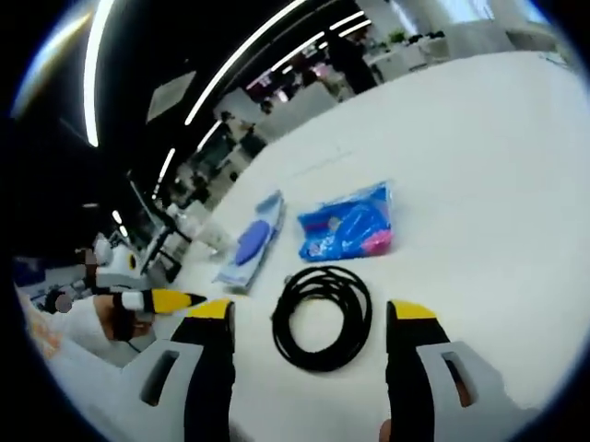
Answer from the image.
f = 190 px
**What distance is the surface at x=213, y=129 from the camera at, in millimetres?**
4069

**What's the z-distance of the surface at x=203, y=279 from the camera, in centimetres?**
42.6

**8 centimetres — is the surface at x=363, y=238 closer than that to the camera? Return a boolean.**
false

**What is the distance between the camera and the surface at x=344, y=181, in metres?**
0.334

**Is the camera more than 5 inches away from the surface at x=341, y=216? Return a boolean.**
true

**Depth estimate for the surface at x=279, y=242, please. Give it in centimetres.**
32.9

